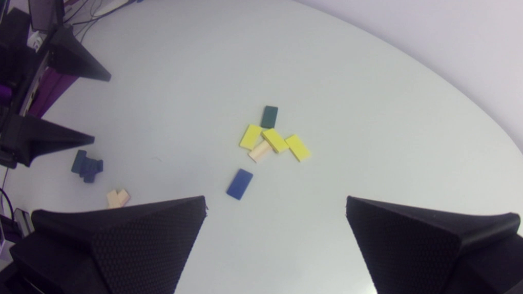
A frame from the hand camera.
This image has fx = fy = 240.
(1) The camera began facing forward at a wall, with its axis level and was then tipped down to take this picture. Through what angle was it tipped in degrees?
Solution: 62
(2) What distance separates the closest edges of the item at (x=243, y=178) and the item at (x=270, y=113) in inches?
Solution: 3
